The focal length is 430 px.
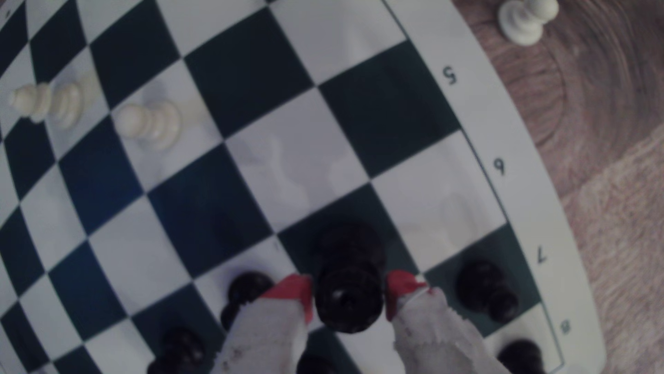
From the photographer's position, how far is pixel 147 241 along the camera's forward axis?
0.481ft

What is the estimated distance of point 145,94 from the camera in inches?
5.64

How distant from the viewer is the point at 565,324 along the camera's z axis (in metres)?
0.150

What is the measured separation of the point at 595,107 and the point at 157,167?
175mm

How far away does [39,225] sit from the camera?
0.477 feet

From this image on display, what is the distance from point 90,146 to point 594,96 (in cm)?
21.0

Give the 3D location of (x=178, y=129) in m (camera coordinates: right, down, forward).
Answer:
(-0.061, -0.024, 0.142)

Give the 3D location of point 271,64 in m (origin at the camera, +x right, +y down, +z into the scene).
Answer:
(-0.027, -0.046, 0.143)

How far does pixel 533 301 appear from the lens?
0.149 metres

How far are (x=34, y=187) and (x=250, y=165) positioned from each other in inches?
4.43

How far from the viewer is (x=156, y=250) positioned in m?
0.147

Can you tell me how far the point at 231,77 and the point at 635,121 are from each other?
17.0 cm

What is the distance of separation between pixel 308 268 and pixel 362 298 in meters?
0.042

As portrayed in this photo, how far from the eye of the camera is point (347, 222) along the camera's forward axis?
14.7 cm

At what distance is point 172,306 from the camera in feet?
0.486

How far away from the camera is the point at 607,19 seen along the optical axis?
14.3 cm

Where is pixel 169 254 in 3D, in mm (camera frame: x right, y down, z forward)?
(-67, 22, 147)

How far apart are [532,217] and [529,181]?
0.044ft
